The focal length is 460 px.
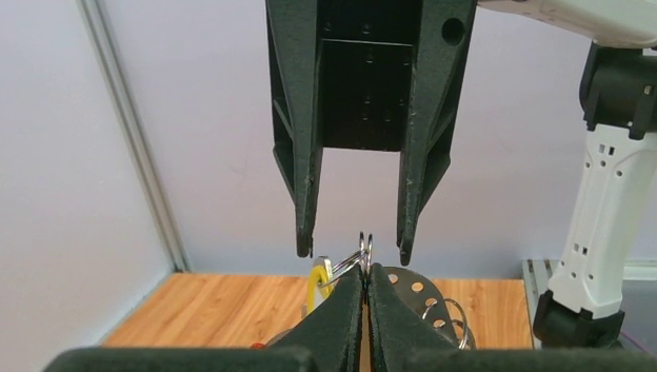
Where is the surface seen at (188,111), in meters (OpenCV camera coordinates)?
(-0.260, -0.139, 0.891)

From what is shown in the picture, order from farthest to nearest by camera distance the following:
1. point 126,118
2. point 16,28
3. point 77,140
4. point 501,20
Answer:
point 126,118, point 77,140, point 16,28, point 501,20

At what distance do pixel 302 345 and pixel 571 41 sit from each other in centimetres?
72.1

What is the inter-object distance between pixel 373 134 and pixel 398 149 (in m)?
0.01

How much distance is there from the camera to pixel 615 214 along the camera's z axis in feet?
1.35

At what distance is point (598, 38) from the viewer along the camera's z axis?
14.37 inches

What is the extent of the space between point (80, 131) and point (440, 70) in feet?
2.69

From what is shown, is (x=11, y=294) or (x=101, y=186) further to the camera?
(x=101, y=186)

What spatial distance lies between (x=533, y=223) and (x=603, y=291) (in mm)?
359

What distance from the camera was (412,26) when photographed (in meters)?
0.18

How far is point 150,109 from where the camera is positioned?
912 mm

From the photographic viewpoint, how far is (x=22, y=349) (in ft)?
2.31

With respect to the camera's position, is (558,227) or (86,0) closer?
(558,227)

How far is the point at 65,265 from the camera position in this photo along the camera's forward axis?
781 millimetres

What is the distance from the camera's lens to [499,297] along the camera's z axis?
0.72 m

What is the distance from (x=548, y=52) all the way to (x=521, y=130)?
0.12 meters

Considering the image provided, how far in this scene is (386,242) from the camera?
875mm

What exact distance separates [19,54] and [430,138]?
784 mm

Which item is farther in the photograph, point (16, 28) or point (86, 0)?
point (86, 0)

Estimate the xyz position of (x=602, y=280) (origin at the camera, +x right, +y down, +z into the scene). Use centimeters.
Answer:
(27.7, 9.5, 42.9)

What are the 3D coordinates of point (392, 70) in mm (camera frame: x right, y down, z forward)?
(27, -48, 191)

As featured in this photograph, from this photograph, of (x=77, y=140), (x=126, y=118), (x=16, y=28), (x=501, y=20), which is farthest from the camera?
(x=126, y=118)

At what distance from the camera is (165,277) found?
974mm
